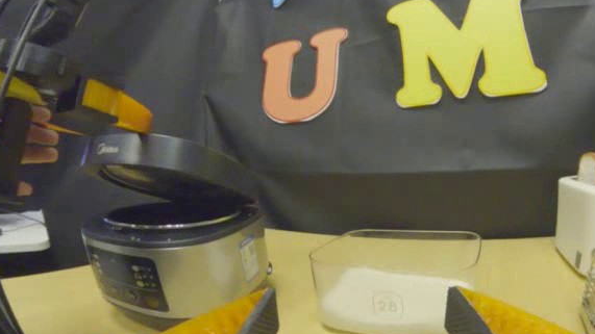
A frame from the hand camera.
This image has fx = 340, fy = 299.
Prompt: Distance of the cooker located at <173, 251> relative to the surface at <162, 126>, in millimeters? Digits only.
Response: 955

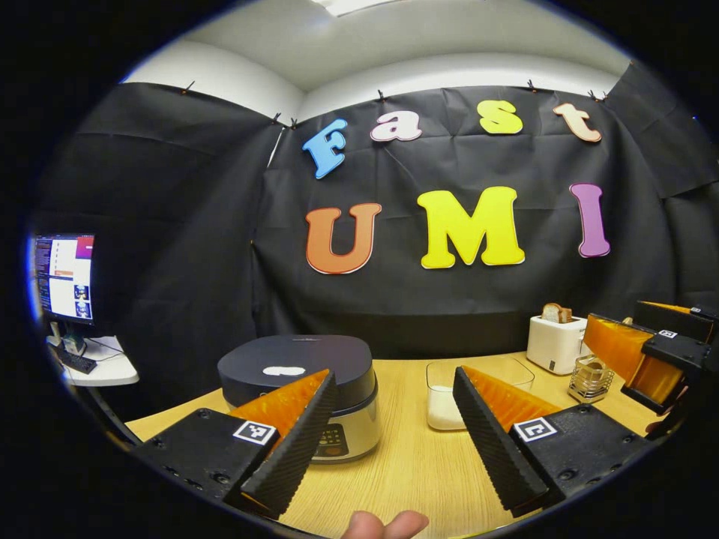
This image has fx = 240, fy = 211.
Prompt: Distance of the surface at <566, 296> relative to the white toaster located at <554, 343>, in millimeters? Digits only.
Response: 231

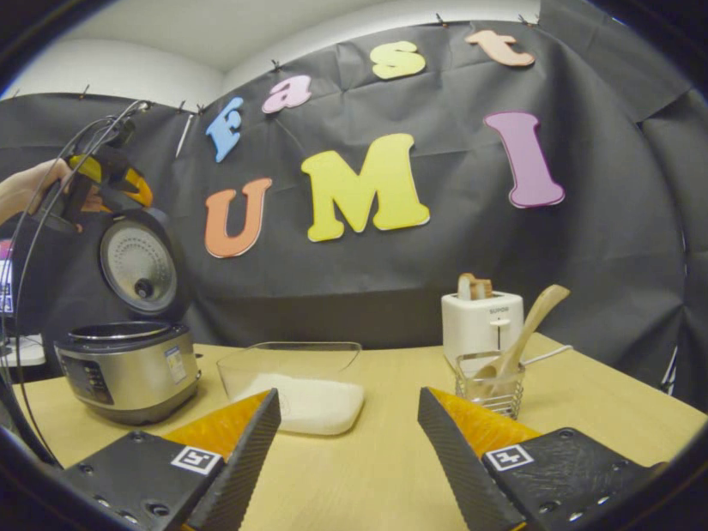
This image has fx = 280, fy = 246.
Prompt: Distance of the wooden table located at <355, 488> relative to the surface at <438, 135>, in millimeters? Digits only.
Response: 897

